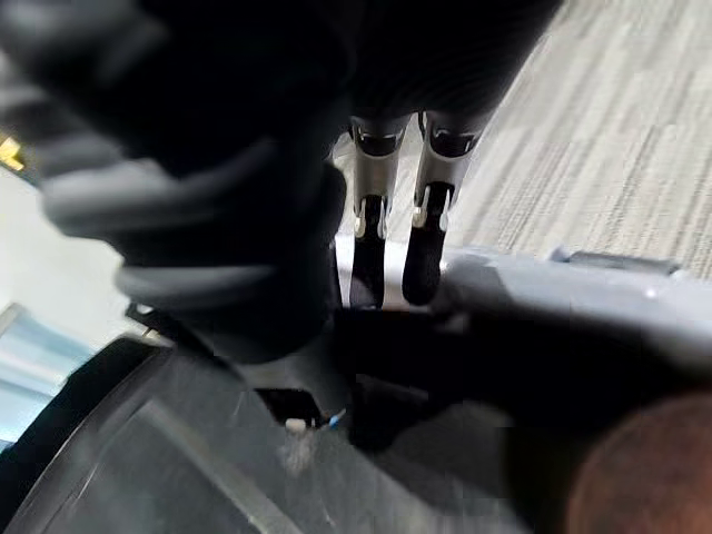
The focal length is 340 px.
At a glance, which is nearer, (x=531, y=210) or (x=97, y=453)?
(x=97, y=453)

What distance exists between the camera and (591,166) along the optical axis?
0.660m

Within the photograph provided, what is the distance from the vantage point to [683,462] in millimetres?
121

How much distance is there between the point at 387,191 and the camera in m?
0.130

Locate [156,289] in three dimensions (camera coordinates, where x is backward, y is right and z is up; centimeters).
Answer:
(-6.8, -3.8, -0.2)

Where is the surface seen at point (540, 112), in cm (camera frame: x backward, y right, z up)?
(-83.6, 48.7, 42.1)

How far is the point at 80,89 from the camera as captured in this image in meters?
0.043

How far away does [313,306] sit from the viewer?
0.081m

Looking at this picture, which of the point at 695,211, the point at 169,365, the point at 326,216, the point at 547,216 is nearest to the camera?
the point at 326,216

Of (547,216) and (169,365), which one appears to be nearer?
(169,365)

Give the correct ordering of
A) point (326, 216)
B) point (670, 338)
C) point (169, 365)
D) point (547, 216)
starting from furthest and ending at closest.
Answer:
point (547, 216) > point (169, 365) > point (670, 338) > point (326, 216)

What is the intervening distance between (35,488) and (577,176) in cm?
86.0

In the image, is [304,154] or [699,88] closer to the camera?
[304,154]

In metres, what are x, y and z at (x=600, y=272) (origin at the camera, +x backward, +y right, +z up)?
(-0.146, 0.111, 0.004)

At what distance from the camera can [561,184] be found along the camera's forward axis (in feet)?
2.249

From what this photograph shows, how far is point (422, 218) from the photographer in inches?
4.95

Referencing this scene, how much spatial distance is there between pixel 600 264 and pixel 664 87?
79.7 centimetres

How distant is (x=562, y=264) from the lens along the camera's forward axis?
0.501 ft

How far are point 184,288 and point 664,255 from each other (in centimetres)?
65.6

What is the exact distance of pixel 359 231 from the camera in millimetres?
134

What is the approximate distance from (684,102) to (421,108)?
0.848 metres

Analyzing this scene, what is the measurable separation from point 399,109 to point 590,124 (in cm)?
88.2

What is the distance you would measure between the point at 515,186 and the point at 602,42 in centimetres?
45.9
